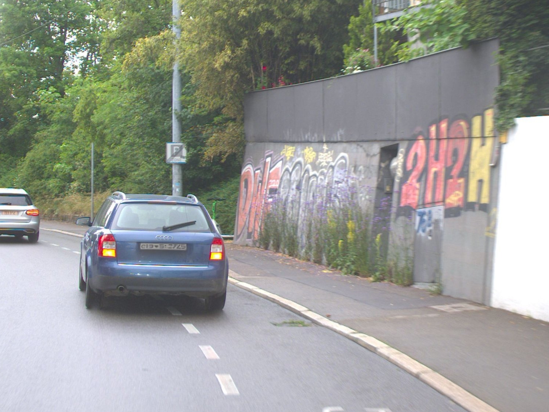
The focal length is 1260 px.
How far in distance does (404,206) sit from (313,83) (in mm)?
12134

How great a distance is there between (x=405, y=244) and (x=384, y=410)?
10.2m

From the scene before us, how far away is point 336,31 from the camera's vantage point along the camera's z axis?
32.5m

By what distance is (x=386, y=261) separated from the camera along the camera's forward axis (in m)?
20.0

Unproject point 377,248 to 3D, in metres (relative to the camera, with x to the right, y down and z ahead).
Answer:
(1.69, 0.69, 20.61)

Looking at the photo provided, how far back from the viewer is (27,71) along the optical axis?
186 ft

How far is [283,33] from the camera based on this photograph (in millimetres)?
30895

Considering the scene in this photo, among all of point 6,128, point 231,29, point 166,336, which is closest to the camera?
point 166,336

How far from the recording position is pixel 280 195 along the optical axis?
28.0m

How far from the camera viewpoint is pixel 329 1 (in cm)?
2989

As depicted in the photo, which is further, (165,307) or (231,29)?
(231,29)

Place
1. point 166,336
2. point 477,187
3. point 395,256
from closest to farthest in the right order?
point 166,336 < point 477,187 < point 395,256

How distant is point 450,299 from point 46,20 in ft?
150

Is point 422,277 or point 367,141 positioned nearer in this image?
point 422,277

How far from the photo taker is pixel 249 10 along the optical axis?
30020 mm

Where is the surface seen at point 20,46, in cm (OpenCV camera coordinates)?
(-1164, -724, 5732)

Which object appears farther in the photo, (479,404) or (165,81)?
(165,81)

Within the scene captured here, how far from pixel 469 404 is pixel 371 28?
799 inches

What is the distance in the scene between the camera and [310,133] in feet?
86.9

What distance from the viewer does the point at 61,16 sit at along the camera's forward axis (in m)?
58.3

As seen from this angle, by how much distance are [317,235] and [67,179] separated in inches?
1126

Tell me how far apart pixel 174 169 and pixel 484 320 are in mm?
23068

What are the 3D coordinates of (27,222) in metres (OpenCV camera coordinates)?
(-6.51, 0.43, 33.06)
